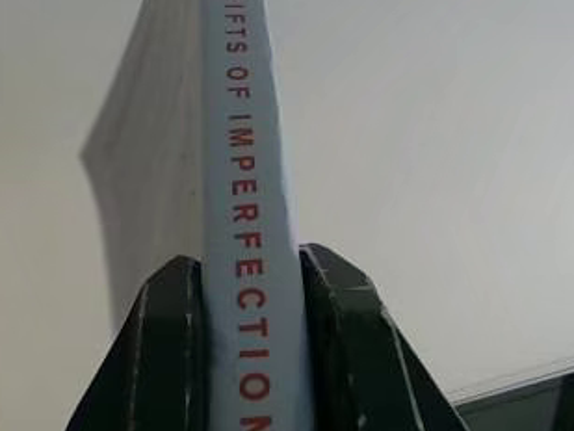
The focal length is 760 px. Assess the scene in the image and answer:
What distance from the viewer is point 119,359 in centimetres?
7.6

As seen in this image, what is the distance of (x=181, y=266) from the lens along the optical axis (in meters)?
0.090

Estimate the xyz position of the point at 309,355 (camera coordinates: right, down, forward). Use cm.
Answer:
(0.2, 1.5, 8.3)

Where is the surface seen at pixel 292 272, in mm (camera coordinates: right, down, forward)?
(1, 7, 91)

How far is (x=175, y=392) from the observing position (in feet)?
0.235

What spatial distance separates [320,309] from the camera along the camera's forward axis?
0.087m

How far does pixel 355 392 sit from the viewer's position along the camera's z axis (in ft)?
0.242

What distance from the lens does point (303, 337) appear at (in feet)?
0.277

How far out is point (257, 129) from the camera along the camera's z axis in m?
0.109

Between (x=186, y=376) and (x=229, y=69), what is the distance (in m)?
0.058

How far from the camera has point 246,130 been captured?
0.109 meters

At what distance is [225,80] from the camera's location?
11.6 cm

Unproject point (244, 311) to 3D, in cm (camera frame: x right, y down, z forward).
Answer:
(-0.5, 1.1, 8.6)
